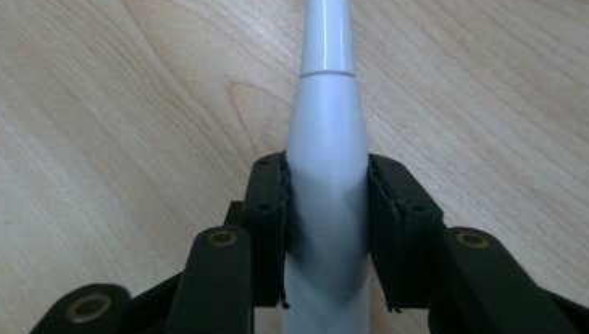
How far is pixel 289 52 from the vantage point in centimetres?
12.3

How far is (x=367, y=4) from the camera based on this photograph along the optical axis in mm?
121

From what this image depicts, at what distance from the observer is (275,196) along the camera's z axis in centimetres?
7.8

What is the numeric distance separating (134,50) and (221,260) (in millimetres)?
99

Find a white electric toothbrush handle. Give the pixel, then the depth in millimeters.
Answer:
(328, 208), 87 millimeters

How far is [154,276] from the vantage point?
0.413 ft

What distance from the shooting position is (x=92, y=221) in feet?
0.420

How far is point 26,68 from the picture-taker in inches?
5.17

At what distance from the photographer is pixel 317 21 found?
91mm

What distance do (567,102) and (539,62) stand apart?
0.016 metres

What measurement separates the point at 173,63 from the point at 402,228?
9.9 centimetres

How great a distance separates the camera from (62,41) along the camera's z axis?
130 millimetres

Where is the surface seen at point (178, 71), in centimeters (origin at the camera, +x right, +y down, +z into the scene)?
(-4.2, -3.5, 12.6)

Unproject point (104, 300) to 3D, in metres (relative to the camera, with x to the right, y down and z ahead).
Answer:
(-0.031, 0.022, 0.058)

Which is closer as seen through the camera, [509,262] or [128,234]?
[509,262]

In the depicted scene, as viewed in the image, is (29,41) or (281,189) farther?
(29,41)

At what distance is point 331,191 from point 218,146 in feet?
0.177

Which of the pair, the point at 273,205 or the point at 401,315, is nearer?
the point at 273,205
